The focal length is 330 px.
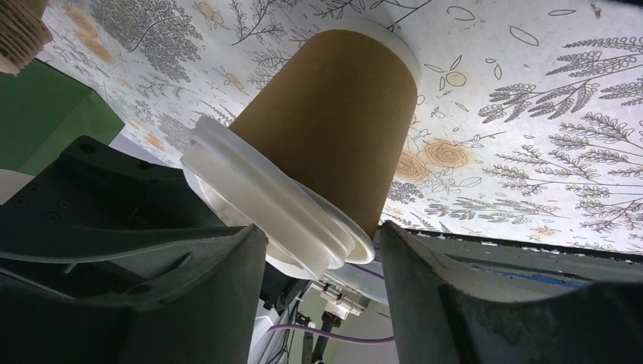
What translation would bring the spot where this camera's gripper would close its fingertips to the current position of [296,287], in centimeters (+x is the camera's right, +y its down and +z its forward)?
(-4.6, 15.4, 40.3)

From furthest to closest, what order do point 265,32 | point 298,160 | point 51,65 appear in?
point 51,65 > point 265,32 > point 298,160

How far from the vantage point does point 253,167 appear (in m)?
0.112

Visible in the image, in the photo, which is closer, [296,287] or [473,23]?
[473,23]

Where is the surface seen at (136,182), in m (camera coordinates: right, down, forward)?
(-0.109, -0.002, 0.188)

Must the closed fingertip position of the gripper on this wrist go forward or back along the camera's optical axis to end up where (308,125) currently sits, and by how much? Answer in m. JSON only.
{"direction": "back", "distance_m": 0.025}

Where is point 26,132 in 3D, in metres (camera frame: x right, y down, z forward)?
(-0.401, -0.072, 0.436)

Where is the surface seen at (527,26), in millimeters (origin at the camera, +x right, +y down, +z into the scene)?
(74, -58, 118)

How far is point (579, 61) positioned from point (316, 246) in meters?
0.119

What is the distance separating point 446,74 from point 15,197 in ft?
0.719

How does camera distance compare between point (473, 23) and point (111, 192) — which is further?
point (111, 192)

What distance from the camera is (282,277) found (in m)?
0.538

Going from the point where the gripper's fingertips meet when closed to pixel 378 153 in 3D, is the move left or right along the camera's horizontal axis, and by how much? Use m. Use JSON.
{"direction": "right", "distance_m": 0.023}

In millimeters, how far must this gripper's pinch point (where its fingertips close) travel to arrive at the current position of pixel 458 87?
93

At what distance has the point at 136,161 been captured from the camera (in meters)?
0.198

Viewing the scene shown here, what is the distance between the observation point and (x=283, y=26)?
0.178m

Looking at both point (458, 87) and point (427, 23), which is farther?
point (458, 87)

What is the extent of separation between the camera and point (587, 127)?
0.467 ft

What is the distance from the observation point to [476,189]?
22.5 cm

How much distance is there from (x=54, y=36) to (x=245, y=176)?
1.299ft

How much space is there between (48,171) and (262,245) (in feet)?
0.444

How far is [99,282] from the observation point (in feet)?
0.533

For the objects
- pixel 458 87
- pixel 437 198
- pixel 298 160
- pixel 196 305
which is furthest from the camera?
pixel 437 198

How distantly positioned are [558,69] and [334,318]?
1.623 m

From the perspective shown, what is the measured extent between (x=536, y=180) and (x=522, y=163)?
17 millimetres

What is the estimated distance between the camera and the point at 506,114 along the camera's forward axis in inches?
6.20

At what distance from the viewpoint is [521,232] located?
0.814 ft
